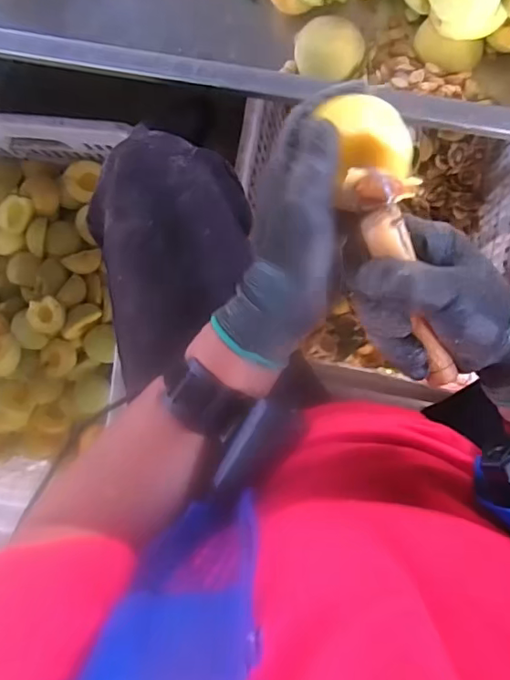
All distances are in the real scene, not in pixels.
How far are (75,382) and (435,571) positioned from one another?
27.41 inches

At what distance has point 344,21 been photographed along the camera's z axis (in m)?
0.488

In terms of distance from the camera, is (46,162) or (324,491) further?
(46,162)

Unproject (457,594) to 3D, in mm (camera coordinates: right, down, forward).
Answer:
(89, 111, 230)

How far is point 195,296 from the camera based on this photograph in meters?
0.472

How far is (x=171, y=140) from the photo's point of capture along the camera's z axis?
452 millimetres

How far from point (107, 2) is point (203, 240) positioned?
310 mm

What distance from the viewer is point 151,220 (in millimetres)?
443

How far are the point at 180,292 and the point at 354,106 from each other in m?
0.233

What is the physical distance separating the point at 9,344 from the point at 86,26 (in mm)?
444

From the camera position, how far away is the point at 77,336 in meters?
0.824

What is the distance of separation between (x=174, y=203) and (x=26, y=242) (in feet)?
1.461

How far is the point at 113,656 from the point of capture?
0.204 metres

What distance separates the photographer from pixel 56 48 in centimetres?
51.5

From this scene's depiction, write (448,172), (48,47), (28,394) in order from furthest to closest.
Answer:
(28,394) > (448,172) > (48,47)

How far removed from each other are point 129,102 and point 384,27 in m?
0.503

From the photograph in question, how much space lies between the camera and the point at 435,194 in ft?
2.516

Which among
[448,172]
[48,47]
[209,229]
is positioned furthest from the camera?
[448,172]

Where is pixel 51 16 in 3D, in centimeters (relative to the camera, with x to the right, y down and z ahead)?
(-21.5, -34.4, 56.9)

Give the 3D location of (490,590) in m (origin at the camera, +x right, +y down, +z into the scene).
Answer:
(0.103, 0.109, 0.229)

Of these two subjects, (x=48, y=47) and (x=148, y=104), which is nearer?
(x=48, y=47)

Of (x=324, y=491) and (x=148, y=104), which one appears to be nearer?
(x=324, y=491)

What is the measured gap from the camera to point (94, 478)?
0.335m
